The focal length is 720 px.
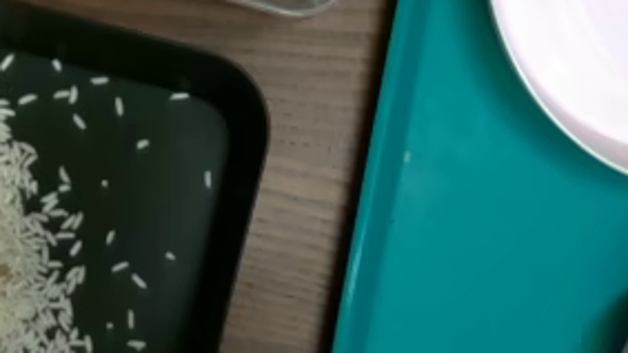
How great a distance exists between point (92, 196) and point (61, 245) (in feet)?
0.070

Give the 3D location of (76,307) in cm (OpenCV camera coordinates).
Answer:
(-8.8, 4.9, 26.2)

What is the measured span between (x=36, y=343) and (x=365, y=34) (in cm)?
17.1

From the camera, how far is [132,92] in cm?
26.8

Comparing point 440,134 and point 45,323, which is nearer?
point 45,323

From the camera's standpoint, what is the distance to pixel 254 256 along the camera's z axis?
0.278m

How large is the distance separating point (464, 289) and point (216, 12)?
146 mm

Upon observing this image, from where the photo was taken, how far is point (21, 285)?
259mm

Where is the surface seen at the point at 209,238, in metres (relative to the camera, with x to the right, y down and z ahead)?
(-0.039, 0.024, 0.272)

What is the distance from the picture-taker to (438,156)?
11.42 inches

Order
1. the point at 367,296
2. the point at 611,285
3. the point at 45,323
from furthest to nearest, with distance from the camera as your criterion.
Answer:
1. the point at 611,285
2. the point at 367,296
3. the point at 45,323

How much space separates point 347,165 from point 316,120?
0.021 meters

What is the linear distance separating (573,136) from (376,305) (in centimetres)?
10.0

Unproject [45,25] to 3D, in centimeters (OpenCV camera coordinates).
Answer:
(-9.3, -5.2, 25.4)

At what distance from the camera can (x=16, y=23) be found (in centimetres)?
25.3

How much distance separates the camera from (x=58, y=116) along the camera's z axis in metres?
0.263

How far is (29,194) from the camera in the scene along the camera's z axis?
0.854 ft

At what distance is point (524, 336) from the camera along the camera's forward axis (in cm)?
29.5

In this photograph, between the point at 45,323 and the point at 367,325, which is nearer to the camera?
the point at 45,323

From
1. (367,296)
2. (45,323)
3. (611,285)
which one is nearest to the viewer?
(45,323)

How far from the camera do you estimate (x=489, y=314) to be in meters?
0.292

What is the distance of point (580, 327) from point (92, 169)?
20.7 centimetres
